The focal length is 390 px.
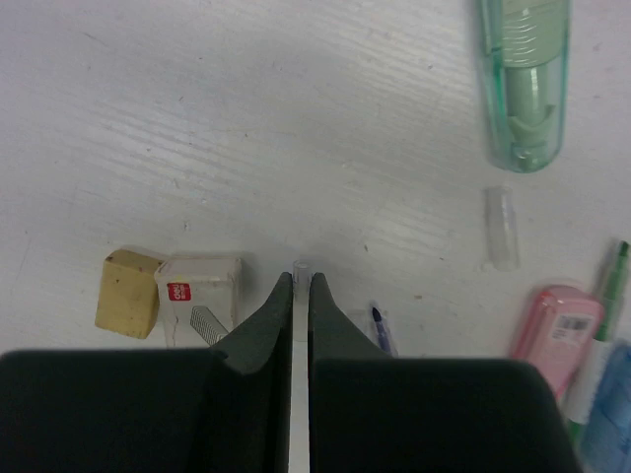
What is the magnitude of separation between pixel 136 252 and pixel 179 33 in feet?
0.28

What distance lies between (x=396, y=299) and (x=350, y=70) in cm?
9.4

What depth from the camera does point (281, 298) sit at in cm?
12.4

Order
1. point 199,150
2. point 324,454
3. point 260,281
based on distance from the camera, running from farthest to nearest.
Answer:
1. point 260,281
2. point 199,150
3. point 324,454

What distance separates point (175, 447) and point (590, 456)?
225 millimetres

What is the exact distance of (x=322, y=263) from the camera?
16.0cm

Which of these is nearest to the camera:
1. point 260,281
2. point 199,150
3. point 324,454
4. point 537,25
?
point 324,454

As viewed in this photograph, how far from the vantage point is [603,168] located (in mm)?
146

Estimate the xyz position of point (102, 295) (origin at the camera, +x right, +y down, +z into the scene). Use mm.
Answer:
(-87, 22, 152)

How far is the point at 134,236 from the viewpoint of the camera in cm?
15.5

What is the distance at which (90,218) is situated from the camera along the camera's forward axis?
152 millimetres

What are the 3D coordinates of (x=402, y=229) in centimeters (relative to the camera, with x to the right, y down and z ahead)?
(3.3, -0.4, 15.5)

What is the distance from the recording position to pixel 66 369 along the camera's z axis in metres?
0.04

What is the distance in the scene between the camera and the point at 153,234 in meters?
0.15

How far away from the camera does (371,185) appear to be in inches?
5.83

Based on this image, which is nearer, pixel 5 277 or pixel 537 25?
pixel 537 25

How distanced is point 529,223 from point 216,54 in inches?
5.31

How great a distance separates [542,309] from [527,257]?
2.3 centimetres

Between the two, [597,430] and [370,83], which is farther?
[597,430]

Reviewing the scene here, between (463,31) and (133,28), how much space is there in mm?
111

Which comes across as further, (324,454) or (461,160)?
(461,160)

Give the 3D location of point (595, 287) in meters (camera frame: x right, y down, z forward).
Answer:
(0.119, 0.021, 0.165)

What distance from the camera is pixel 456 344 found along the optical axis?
6.92 inches
